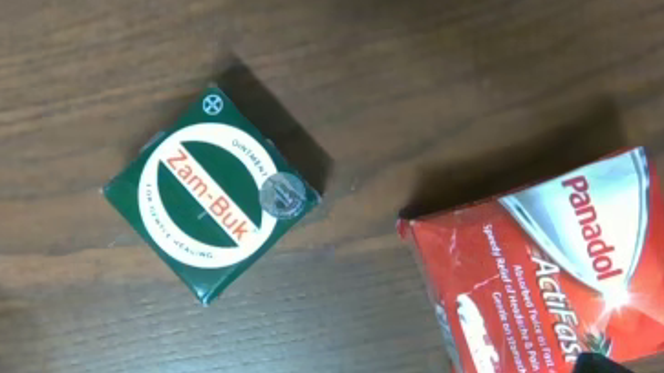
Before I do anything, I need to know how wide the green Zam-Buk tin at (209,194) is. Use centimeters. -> 6
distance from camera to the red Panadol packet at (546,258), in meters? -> 0.21
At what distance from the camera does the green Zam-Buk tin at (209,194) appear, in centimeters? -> 23
